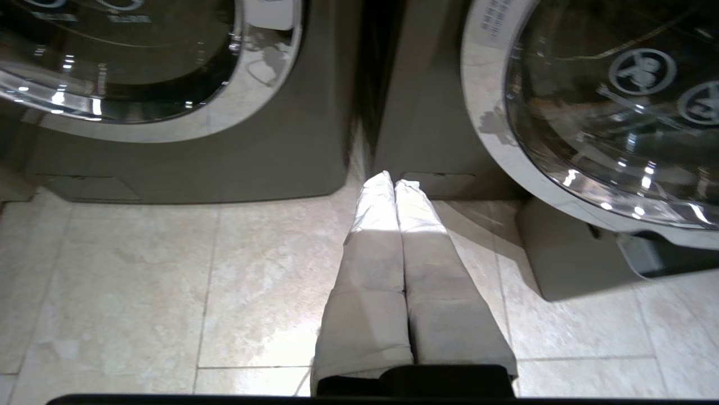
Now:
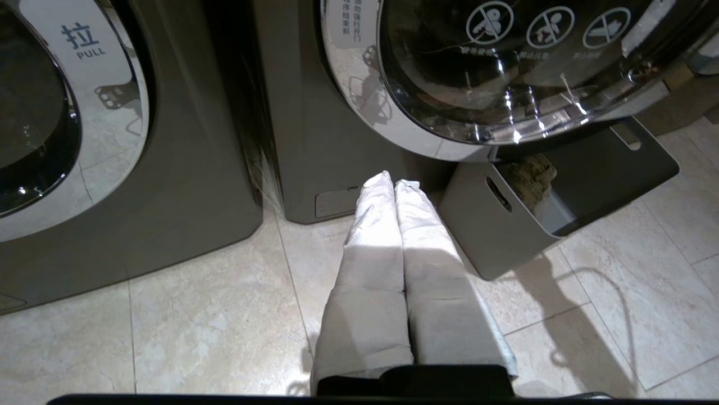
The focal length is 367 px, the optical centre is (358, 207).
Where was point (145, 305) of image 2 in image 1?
[229, 229]
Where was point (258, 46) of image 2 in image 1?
[401, 19]
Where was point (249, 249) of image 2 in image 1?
[327, 206]
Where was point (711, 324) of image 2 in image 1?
out of view
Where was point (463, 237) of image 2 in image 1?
[535, 252]
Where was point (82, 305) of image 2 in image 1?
[180, 214]
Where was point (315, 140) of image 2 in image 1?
[422, 119]
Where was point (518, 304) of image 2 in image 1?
[574, 333]
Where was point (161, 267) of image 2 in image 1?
[249, 200]
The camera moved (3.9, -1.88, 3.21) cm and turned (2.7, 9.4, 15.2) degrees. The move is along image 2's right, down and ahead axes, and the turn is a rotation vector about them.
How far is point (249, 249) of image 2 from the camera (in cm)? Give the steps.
Same point in image 1: (327, 206)
Lens distortion: small
Corrected for the turn = (327, 206) rotated by (-2.7, -9.4, -15.2) degrees = (269, 240)
Shift in x = 269 - 249 = 20 px
Pixels from centre = 269 - 358 = -89 px
Depth = (focal length × move right - pixels from centre × move ahead) / shift = (367 × 3.9 - (-89) × 3.21) / 20 = (1431.3 - (-285.69)) / 20 = 1716.99 / 20 = 85.8 cm
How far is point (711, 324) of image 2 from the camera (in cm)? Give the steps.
Same point in image 1: out of view, so can't triangulate
Depth ≈ 87.4 cm
